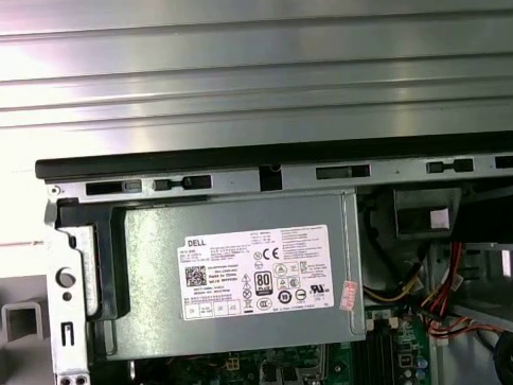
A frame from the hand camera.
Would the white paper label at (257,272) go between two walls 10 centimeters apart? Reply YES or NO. YES
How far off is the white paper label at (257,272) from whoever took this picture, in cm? I'd estimate 22 centimeters.
